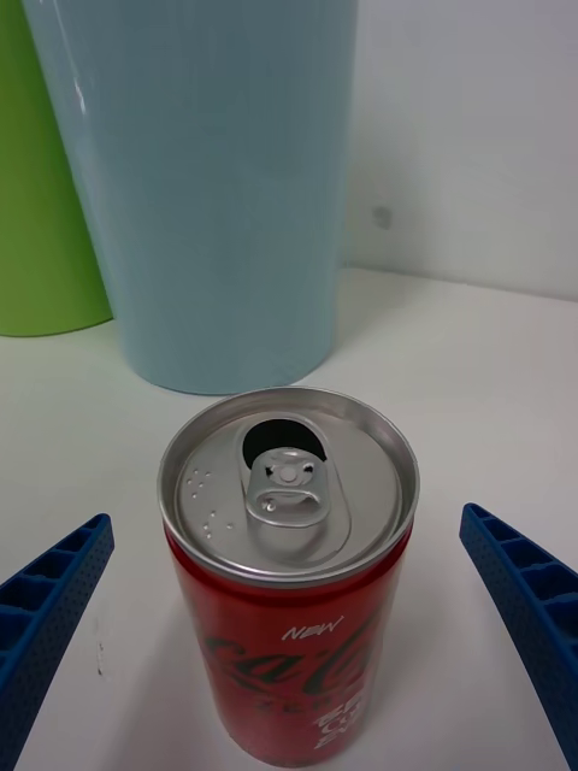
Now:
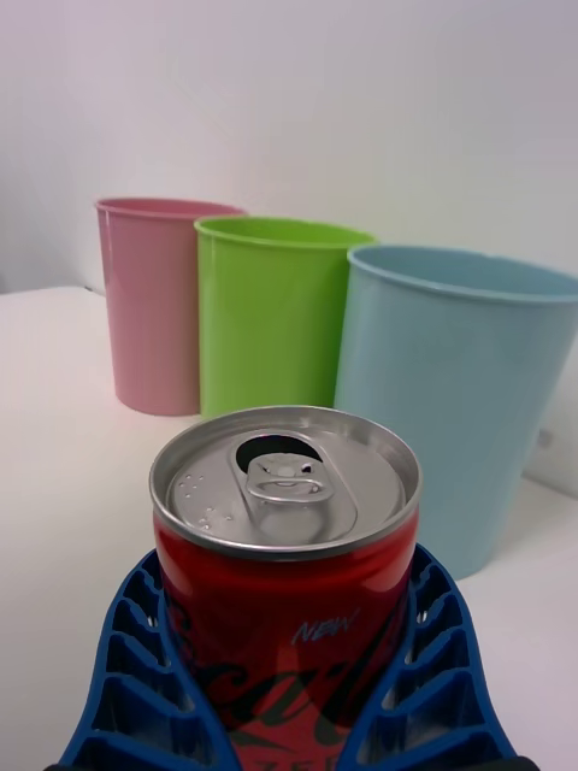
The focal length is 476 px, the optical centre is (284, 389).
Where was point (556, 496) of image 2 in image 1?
[407, 281]
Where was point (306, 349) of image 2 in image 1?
[24, 125]
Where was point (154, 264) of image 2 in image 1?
out of view
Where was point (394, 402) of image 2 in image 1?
[116, 134]
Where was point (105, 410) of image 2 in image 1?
out of view
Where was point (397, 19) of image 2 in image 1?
out of view
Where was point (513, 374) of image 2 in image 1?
[262, 34]
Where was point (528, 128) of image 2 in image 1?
out of view
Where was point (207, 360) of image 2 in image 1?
out of view
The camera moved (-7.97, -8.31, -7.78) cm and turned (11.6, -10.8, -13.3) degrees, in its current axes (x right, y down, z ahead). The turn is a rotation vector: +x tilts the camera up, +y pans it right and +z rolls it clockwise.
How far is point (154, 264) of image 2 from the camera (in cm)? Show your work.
Same point in image 1: out of view, so can't triangulate
Depth by eye ~ 46.1 cm
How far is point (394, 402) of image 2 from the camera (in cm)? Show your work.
Same point in image 1: (116, 134)
Lens distortion: small
Corrected for the turn = (116, 134) rotated by (-11.6, 10.8, 13.3) degrees = (265, 236)
Parallax in y = 236 - 402 = -166 px
Pixels from centre = 236 - 389 = -153 px
Depth = (focal length * move down - pixels from centre * move ahead) / parallax = (476 * (-8.31) - (-153) * (-7.78)) / (-166) = (-3955.56 - 1190.34) / (-166) = -5145.9 / (-166) = 31.0 cm
